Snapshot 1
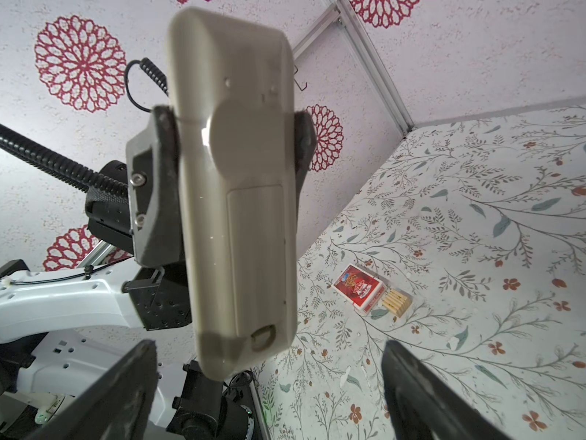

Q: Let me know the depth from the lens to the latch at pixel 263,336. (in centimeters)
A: 10.6 centimeters
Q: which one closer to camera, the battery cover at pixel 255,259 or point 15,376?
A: the battery cover at pixel 255,259
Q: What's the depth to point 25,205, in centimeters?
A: 48.2 centimeters
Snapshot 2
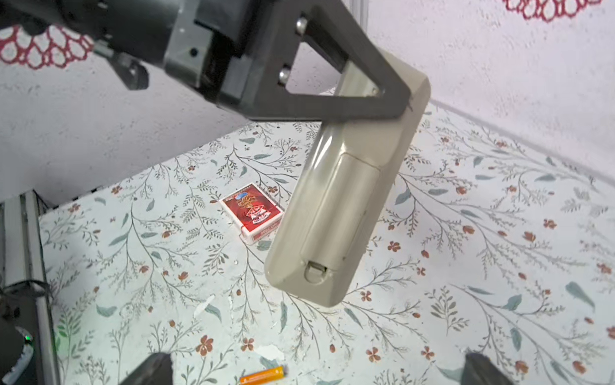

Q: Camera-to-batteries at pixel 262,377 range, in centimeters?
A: 33.4 centimeters
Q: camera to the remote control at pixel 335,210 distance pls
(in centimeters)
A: 17.3 centimeters
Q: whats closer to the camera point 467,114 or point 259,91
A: point 259,91
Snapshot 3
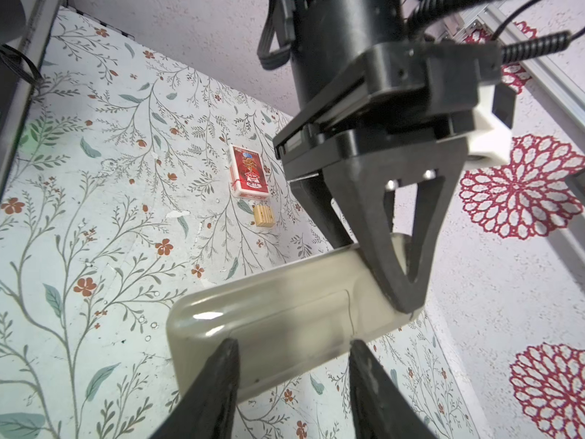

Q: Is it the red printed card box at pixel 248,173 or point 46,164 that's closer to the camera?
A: point 46,164
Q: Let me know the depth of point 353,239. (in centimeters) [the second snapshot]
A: 17.7 centimeters
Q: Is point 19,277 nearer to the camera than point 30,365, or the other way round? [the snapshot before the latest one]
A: point 30,365
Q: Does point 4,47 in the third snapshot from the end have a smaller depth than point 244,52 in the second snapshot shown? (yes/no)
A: no
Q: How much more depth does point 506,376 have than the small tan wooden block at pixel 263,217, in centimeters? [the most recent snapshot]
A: 12.6 centimeters
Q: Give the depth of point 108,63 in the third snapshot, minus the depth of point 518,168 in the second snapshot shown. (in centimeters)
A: -16.8 centimeters
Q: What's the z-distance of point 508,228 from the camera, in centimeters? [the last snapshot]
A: 53.0 centimeters
